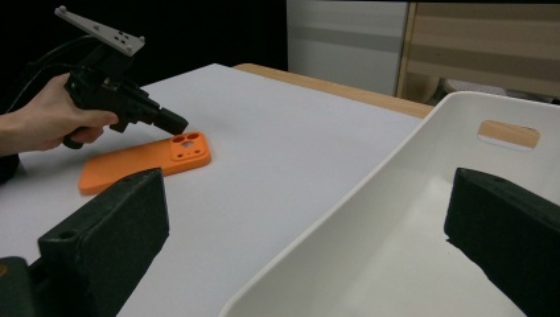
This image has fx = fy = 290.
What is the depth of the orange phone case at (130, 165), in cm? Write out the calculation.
Physical span ≈ 14.8 cm
Opposite edges: (80, 178), (207, 146)
Span in the image = sqrt((207 - 80)^2 + (178 - 146)^2) = 131 px
Distance = focal length * physical span / span in the image = 290 * 14.8 / 131 = 32.8 cm
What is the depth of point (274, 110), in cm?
46.9
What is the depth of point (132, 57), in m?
0.319
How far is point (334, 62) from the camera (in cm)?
159.5
